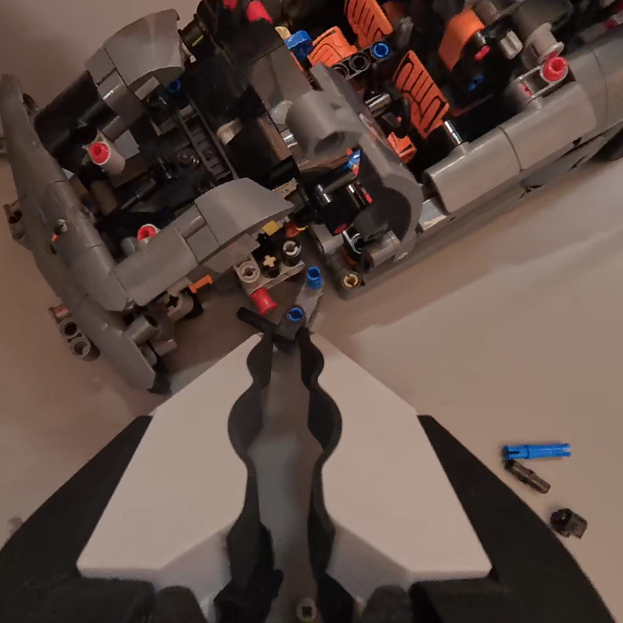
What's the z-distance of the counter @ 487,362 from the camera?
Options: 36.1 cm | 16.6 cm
16.6 cm
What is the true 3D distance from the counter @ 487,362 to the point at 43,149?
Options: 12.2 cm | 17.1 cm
17.1 cm
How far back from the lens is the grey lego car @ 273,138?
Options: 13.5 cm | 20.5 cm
13.5 cm
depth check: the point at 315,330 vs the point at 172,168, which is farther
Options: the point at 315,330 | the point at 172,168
the point at 315,330
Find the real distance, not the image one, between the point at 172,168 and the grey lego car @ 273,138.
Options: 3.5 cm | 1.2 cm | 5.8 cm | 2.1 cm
3.5 cm
